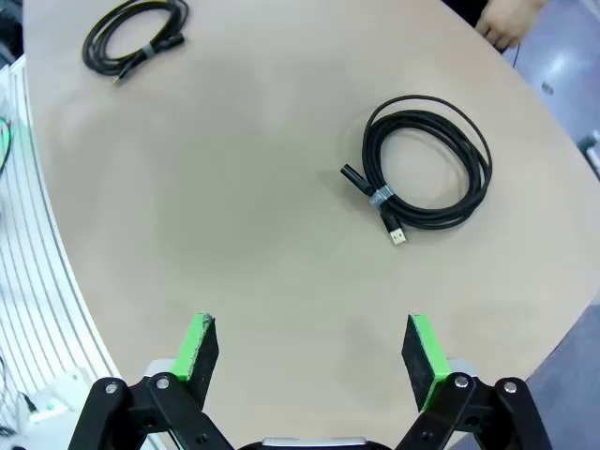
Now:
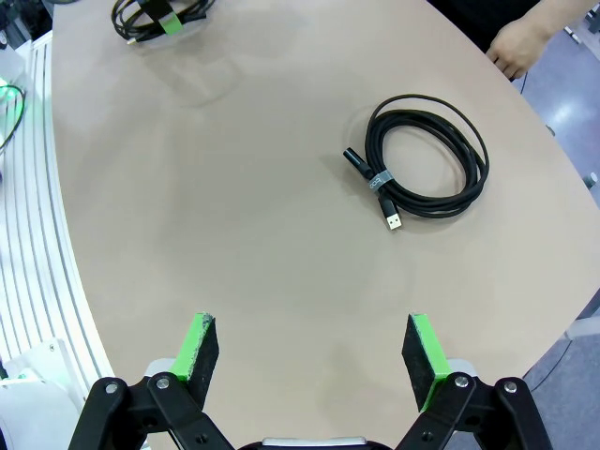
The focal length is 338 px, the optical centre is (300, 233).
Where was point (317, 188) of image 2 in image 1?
[316, 209]
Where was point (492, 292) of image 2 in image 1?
[499, 297]
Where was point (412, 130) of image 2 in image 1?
[411, 132]
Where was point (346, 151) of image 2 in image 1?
[343, 168]
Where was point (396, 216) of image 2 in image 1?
[399, 230]
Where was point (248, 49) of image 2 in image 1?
[229, 58]
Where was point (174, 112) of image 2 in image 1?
[161, 138]
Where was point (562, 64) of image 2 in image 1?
[555, 20]
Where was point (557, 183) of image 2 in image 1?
[562, 172]
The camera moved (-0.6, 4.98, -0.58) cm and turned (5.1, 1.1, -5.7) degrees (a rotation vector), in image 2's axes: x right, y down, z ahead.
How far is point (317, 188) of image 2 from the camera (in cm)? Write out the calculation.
In image 1: (316, 209)
Lens distortion: small
Corrected for the turn = (316, 209) rotated by (-5.1, -1.1, 5.7) degrees = (310, 240)
Shift in y = 240 - 188 = 52 px
Pixels from centre = 240 - 233 = 7 px
Depth = (focal length * move down - pixels from centre * move ahead) / shift = (338 * 4.98 - 7 * (-0.58)) / 52 = (1683.24 - (-4.06)) / 52 = 1687.3 / 52 = 32.4 cm
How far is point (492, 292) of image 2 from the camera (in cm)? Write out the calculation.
In image 1: (499, 297)
Lens distortion: too large to triangulate
Depth by eye ≈ 29.6 cm
